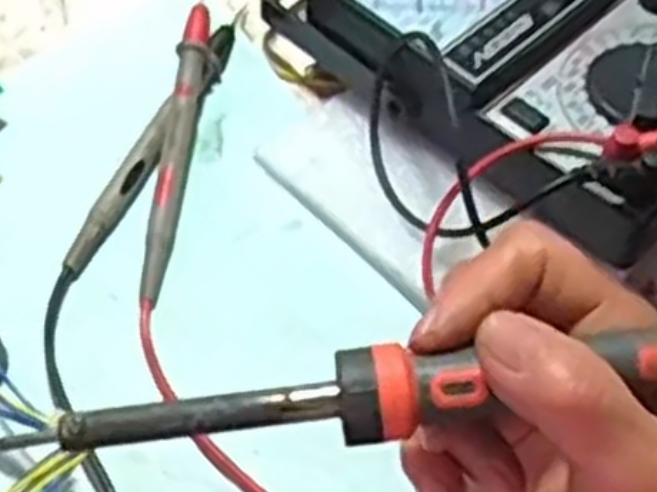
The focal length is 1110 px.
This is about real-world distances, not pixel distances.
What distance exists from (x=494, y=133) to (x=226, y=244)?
11.1cm

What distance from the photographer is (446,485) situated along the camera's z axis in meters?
0.311

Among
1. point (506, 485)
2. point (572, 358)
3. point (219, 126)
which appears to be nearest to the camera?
point (572, 358)

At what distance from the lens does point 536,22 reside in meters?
0.418

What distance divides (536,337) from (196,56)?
0.718 feet

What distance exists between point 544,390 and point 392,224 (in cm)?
14.6

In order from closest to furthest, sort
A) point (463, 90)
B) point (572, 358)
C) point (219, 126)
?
point (572, 358) → point (463, 90) → point (219, 126)

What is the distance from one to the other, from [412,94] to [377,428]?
6.75 inches

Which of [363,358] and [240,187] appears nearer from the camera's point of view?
[363,358]

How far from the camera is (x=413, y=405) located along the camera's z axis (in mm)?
283

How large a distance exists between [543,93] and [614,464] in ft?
0.568

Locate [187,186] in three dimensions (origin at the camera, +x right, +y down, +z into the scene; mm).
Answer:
(-55, -23, 436)

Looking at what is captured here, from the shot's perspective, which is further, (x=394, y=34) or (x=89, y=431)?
(x=394, y=34)

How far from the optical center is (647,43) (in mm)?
424

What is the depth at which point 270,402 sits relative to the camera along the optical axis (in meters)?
0.290

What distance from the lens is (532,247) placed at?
0.976ft

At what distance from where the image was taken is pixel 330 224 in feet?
1.358

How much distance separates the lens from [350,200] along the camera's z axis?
1.363 ft

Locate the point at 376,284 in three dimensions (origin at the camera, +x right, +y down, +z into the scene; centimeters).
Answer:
(1.8, 1.4, 40.5)

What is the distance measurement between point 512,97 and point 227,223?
118mm

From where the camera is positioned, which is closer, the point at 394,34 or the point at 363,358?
the point at 363,358

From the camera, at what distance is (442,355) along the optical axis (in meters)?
0.289

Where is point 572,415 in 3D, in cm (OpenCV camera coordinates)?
(5.9, 4.1, 26.9)
